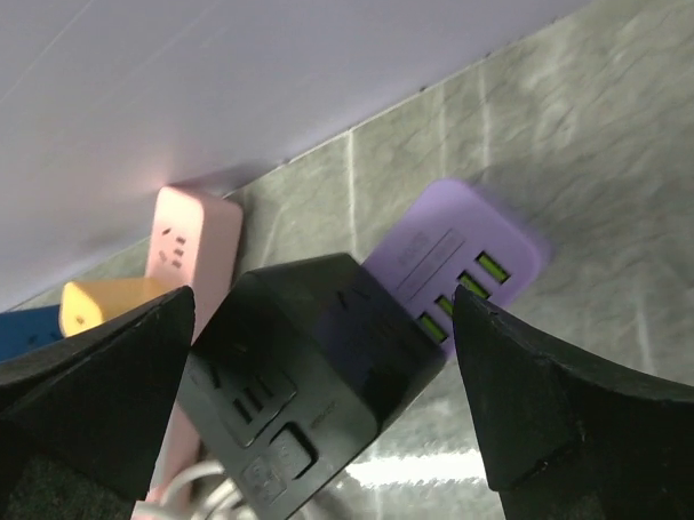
Using only one horizontal arrow key, which one, left or right, walks a crosshair from the purple power strip at pixel x=460, y=252 onto the black cube plug? Left.
To move the view from the black cube plug over to the purple power strip at pixel x=460, y=252, should the camera pan right or left? Right.
Dragging the pink strip at pixel x=197, y=240 to the right in the image: away from the centre or toward the centre? Toward the centre.
Turn the image a quarter turn counterclockwise. Which of the black cube plug or the purple power strip at pixel x=460, y=252 would then be further left? The purple power strip.
Nudging the pink strip at pixel x=197, y=240 sideways with fingers on its left side in the camera's view: toward the gripper or away from the gripper? Toward the gripper.
